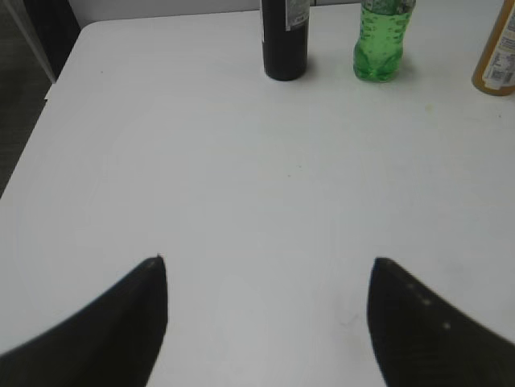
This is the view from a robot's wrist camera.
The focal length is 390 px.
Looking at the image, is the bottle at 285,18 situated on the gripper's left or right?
right

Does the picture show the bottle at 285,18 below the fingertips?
no

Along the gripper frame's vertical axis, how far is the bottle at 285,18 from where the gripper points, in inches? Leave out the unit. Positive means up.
3.5

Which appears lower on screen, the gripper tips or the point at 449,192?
the gripper tips

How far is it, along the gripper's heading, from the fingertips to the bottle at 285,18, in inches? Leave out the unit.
15.9

